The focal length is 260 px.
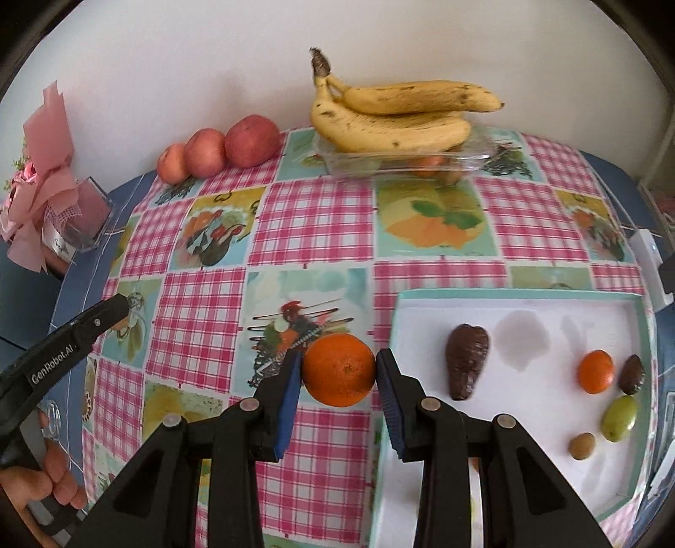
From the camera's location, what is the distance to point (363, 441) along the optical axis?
17.2 cm

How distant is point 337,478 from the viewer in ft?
0.53

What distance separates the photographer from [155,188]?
373 mm

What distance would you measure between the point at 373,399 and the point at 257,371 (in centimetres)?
10.1

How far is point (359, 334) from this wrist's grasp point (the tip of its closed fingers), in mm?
80

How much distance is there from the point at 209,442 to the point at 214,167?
36.9 centimetres

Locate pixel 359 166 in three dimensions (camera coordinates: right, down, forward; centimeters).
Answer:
(2.2, -11.8, 22.9)

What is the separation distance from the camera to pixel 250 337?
0.22m

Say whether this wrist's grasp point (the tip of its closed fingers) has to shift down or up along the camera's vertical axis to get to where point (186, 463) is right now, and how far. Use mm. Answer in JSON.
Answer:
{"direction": "down", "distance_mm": 17}

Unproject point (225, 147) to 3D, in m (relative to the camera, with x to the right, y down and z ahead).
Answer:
(-0.153, -0.197, 0.297)

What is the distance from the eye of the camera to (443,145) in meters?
0.21

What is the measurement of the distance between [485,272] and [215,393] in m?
0.27

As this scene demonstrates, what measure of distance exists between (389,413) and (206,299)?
22.4cm

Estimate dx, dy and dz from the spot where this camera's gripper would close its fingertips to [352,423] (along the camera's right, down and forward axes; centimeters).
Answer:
(1.1, 6.5, 5.0)

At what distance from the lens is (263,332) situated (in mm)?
222

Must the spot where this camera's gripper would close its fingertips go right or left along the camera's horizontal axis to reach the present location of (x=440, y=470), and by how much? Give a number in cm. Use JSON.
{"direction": "right", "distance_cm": 2.5}

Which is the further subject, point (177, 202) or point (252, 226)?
point (177, 202)

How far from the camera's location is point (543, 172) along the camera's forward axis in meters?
0.24

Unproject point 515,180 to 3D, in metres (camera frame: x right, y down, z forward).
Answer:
(0.224, -0.137, 0.246)

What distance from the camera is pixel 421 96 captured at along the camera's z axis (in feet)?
0.65

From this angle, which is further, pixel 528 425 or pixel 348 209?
pixel 348 209

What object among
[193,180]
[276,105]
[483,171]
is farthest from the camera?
[193,180]

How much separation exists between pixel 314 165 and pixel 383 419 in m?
0.29

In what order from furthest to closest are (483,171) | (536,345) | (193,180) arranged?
(193,180) → (483,171) → (536,345)

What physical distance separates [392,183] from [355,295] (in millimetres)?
138

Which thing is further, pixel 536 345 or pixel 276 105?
pixel 276 105

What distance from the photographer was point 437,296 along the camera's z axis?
0.18 m
